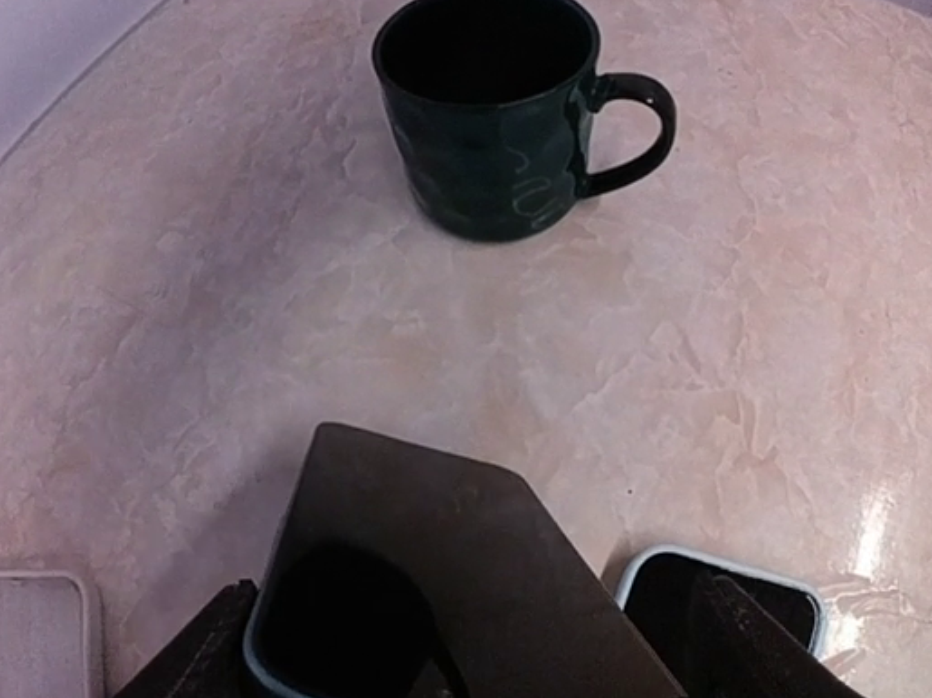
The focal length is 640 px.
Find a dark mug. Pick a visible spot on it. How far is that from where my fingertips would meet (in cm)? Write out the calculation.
Where the fingertips would meet: at (476, 619), depth ≈ 9.4 cm
Dark mug: at (485, 66), depth ≈ 27.8 cm
Ahead = object depth − fingertip depth = 27.8 − 9.4 = 18.4 cm
Right of the fingertips ≈ 0.6 cm
Down from the fingertips ≈ -15.9 cm
Straight-line distance = √(ahead² + right² + down²) = √(18.4² + 0.6² + (-15.9)²) = 24.3 cm
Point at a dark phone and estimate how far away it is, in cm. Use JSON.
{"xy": [661, 586], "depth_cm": 19.1}
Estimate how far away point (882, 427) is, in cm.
22.0
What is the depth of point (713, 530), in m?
0.210
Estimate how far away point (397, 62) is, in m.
0.248
